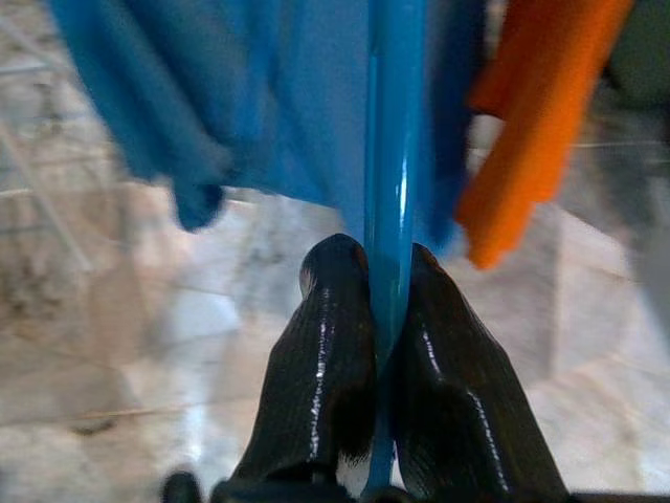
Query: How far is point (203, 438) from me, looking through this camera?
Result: 758mm
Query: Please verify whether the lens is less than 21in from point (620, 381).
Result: no
